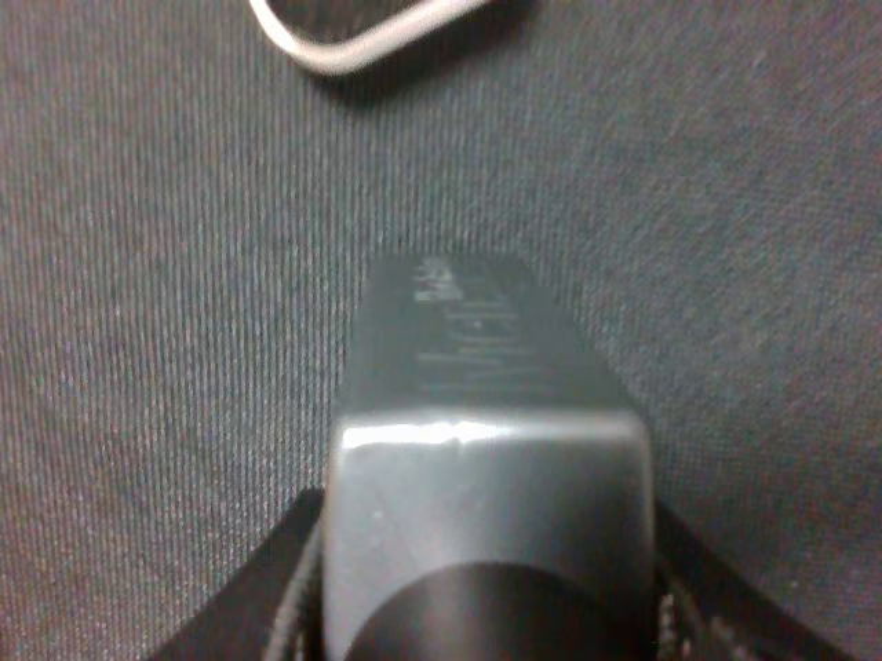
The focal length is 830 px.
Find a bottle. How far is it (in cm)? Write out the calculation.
Location: (481, 456)
Endpoints: (330, 457), (651, 457)
Apparent size = 651 - 330 = 321 px
True size ≈ 3.6 cm
Distance from the camera = focal length × true size / apparent size = 830 × 3.6 / 321 = 9.3 cm
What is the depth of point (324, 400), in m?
0.211
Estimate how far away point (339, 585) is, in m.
0.092
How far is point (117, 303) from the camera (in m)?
0.207
